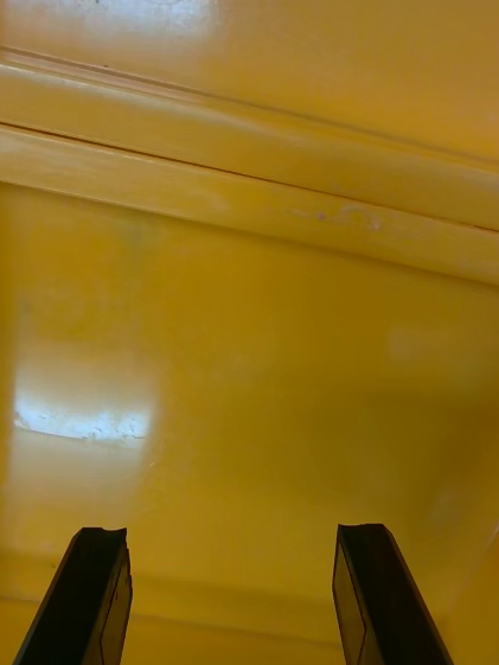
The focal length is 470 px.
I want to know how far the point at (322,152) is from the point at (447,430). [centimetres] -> approx. 17.3 centimetres
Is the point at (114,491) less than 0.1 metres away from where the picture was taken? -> no
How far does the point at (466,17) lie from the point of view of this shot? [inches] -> approx. 6.5 inches
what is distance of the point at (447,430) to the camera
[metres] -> approx. 0.241 metres
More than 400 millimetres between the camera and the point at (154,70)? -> no
